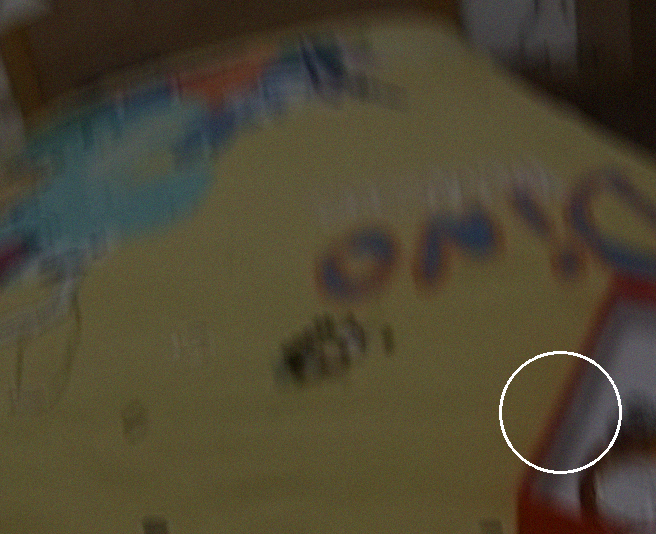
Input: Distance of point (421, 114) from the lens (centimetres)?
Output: roughly 96 cm
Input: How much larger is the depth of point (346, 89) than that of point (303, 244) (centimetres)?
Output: roughly 66 cm
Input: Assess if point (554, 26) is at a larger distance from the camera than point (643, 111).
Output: yes
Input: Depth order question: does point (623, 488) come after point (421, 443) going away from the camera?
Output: no
